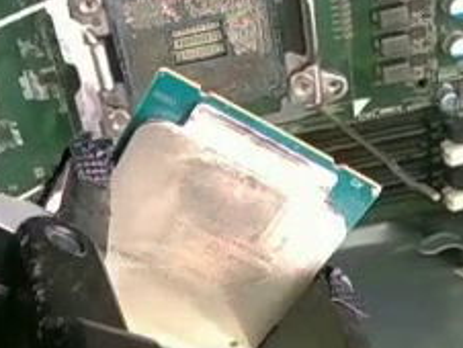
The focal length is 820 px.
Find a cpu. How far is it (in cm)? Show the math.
Location: (218, 244)
Edge pixels: (111, 176), (306, 286)
Size in the image = sqrt((306 - 111)^2 + (286 - 176)^2) = 224 px
Real size ≈ 4.1 cm
Distance from the camera = focal length * real size / size in the image = 820 * 4.1 / 224 = 15.0 cm
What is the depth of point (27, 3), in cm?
28.9
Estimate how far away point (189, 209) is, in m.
0.141
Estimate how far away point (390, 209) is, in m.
0.333
